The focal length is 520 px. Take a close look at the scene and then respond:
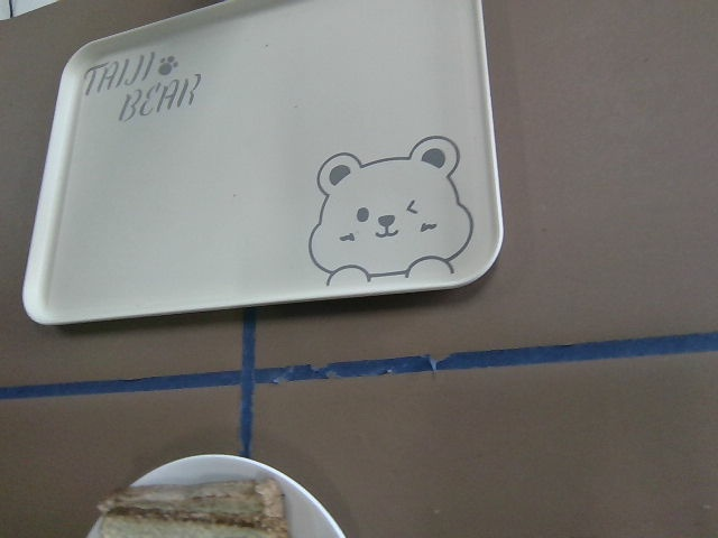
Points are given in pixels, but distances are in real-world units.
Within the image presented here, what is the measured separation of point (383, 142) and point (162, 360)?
0.740ft

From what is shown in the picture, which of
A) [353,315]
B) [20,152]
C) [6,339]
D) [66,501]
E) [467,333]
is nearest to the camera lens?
[467,333]

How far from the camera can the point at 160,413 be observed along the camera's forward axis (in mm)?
368

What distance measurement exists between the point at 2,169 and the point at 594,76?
0.520 meters

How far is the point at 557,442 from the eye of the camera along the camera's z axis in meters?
0.287

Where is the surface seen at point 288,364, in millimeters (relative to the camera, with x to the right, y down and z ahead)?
(-48, 65, 348)

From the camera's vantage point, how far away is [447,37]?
37.8cm

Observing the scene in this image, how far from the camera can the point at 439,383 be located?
314mm

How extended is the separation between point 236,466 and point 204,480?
2.2cm

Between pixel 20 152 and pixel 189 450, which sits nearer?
pixel 189 450

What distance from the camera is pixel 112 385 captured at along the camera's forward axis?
1.272 ft

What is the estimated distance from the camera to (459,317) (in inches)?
12.65

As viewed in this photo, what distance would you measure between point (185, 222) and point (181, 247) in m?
0.020

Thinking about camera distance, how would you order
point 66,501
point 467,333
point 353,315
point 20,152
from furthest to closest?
point 20,152 → point 66,501 → point 353,315 → point 467,333

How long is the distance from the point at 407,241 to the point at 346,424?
124mm

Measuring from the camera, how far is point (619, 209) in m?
0.309

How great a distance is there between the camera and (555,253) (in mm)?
314

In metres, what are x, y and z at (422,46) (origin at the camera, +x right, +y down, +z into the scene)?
(0.046, -0.163, 0.383)

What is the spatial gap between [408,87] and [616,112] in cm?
14.0

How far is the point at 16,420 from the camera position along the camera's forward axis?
1.334 ft

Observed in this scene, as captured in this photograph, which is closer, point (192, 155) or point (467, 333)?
point (467, 333)

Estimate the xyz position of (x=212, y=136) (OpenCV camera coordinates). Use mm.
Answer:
(-120, -107, 423)

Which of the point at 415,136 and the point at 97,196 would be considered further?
the point at 97,196
